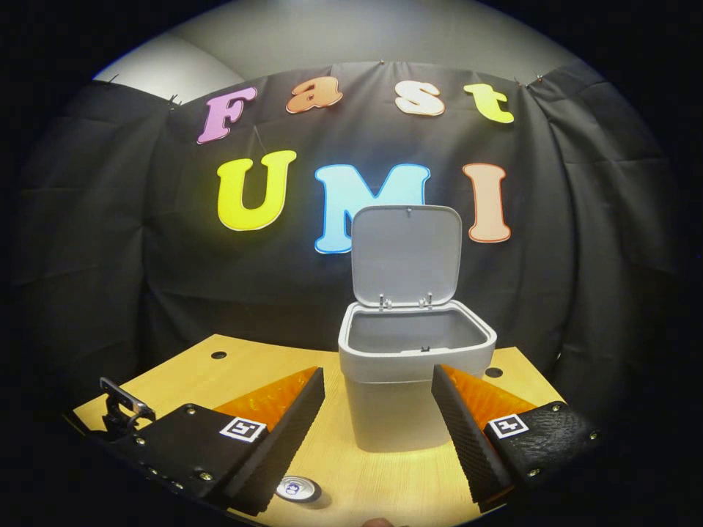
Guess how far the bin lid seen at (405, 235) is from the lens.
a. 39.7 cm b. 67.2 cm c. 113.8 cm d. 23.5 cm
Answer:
a
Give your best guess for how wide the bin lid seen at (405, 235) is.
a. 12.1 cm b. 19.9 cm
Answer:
b
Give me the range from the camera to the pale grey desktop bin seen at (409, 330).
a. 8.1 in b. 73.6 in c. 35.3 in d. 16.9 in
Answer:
d
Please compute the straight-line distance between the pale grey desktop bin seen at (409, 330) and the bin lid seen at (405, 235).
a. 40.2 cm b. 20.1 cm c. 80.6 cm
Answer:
b
